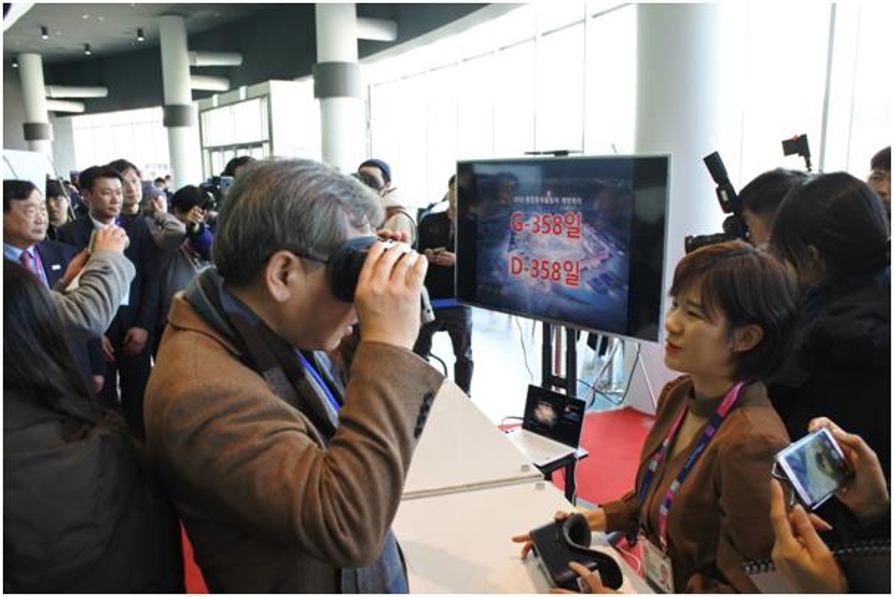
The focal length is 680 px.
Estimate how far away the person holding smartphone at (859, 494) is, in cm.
96.7
